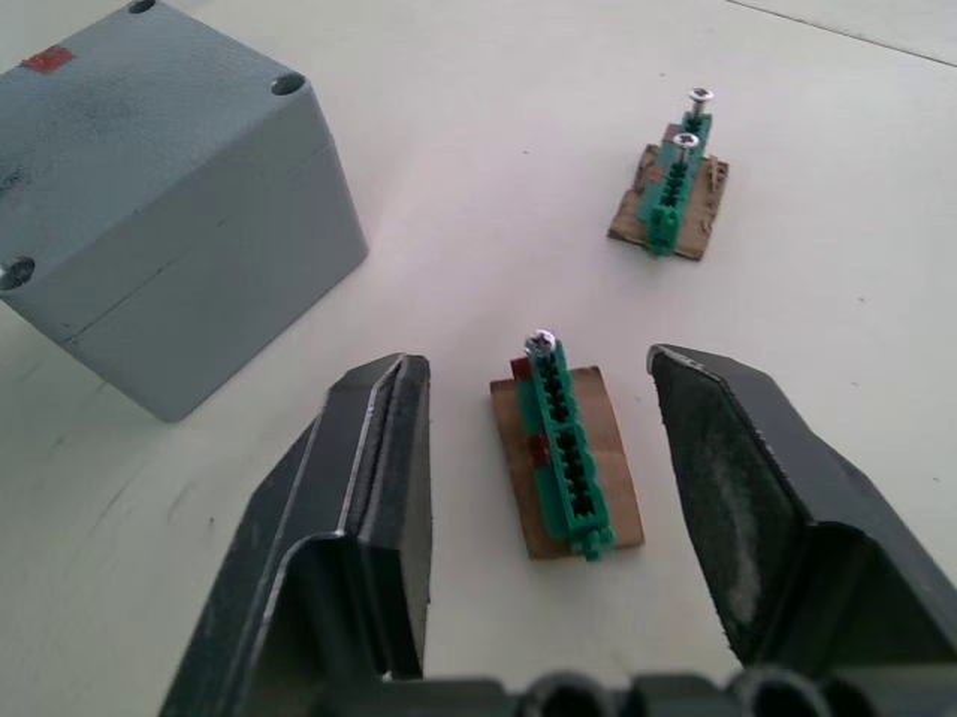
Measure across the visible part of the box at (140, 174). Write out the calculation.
Actual size ~ 9.2 cm
Opposite edges: (35, 55), (280, 332)
Apparent size = sqrt((280 - 35)**2 + (332 - 55)**2) = 370 px
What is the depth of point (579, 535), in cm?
11.5
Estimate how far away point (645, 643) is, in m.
0.108
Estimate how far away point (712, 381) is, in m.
0.078
